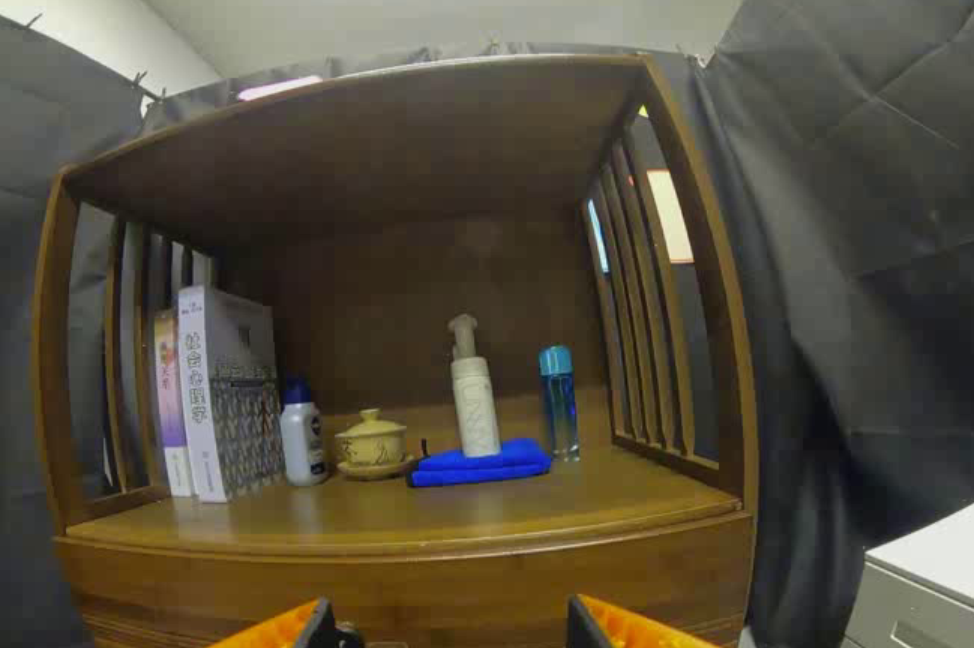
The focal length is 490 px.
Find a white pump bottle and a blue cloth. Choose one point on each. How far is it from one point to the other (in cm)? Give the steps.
White pump bottle: pixel (467, 365), depth ≈ 54.1 cm
Blue cloth: pixel (447, 470), depth ≈ 45.5 cm
Gap in the image plane ≈ 12.1 cm
Depth gap = 54.1 − 45.5 = 8.6 cm
Distance = √(gap in the image plane² + depth gap²) = √(12.1² + 8.6²) = 14.8 cm
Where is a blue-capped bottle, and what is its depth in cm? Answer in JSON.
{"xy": [554, 360], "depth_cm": 51.4}
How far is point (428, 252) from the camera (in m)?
0.63
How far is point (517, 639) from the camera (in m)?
0.27
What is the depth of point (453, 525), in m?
0.32
